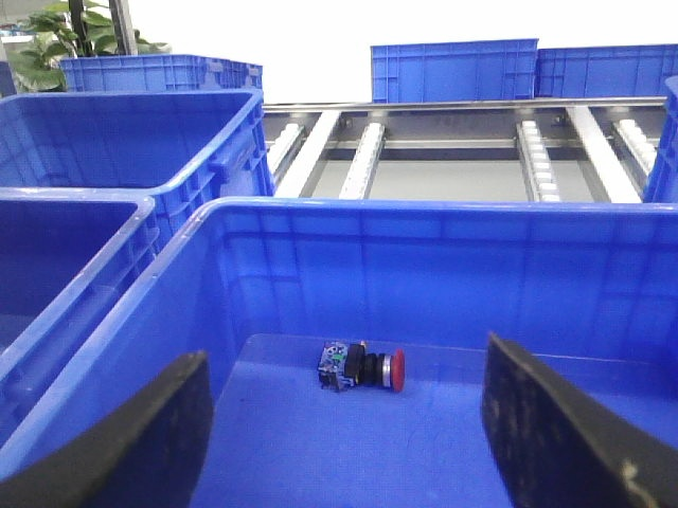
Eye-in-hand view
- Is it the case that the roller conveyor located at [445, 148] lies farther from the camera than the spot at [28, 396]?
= yes
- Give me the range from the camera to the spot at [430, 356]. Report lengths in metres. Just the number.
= 0.509
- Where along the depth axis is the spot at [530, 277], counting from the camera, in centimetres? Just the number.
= 45.3
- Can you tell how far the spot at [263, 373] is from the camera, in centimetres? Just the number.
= 50.9
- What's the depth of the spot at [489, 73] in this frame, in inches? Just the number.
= 54.0
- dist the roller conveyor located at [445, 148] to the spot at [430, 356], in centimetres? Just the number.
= 65.5
